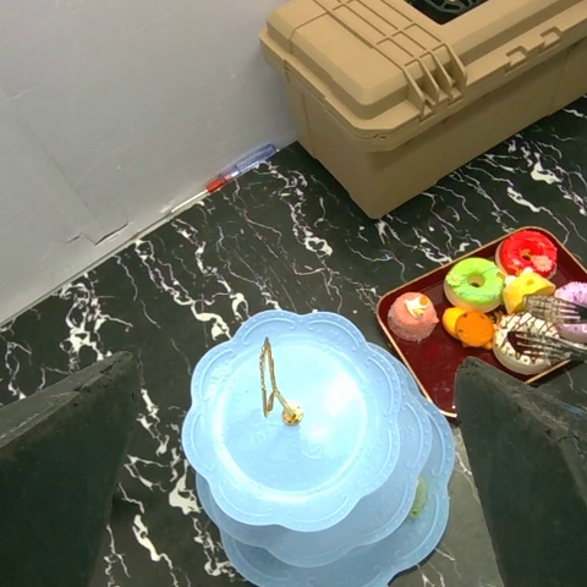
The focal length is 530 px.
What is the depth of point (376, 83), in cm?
52.5
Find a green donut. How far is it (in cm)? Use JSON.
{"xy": [473, 278], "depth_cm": 61.8}
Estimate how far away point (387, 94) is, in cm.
52.7
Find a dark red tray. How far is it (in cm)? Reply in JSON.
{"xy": [433, 357], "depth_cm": 59.7}
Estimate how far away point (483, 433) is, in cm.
12.6
